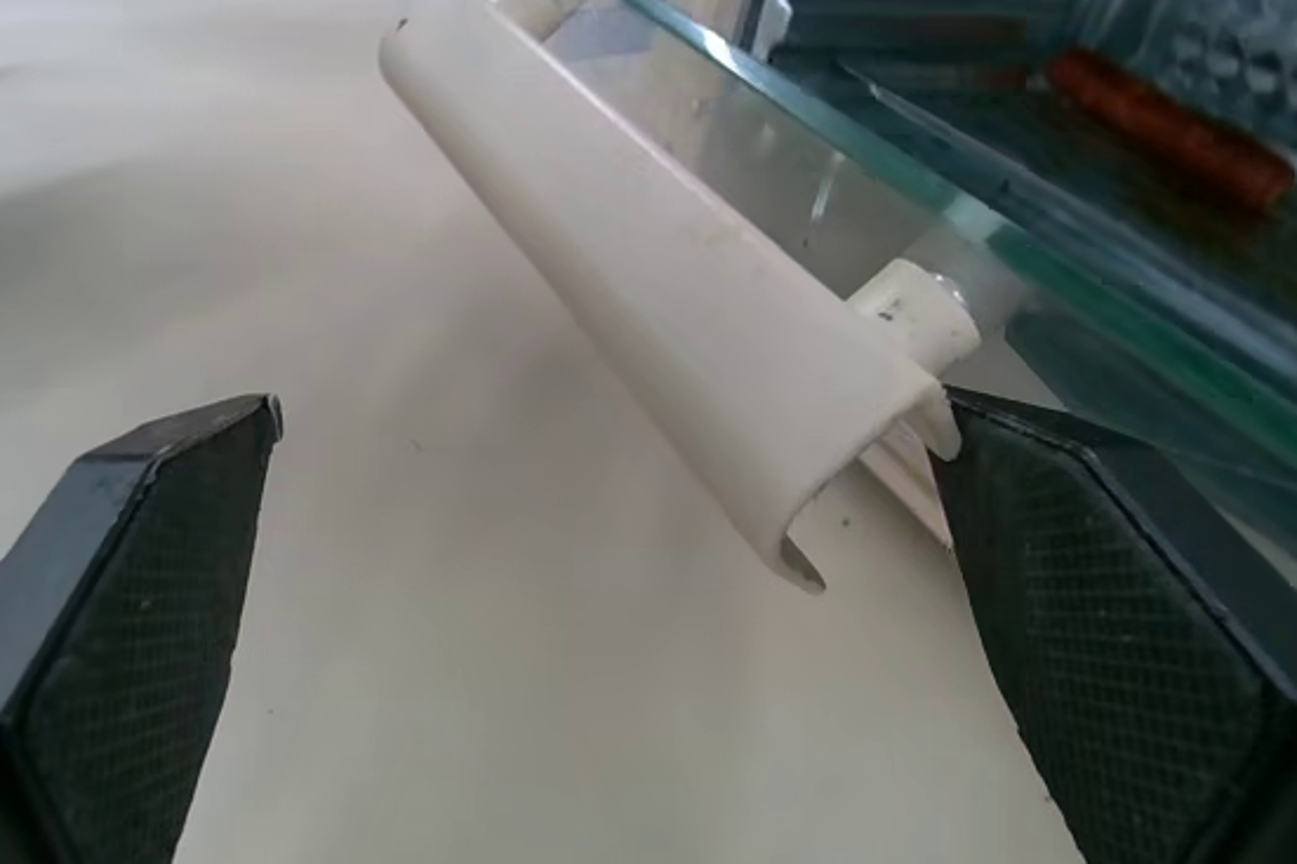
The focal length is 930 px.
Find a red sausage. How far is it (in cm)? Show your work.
Pixel: (1164, 118)
Opposite edges: (1057, 57), (1281, 195)
Apparent size = √((1281 − 1057)² + (195 − 57)²) = 263 px
Real size ≈ 9.9 cm
Depth = focal length × real size ÷ apparent size = 930 × 9.9 ÷ 263 = 35.0 cm
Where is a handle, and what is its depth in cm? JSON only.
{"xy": [646, 264], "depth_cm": 11.2}
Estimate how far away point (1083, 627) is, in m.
0.072
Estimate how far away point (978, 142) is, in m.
0.329
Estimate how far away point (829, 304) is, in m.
0.096
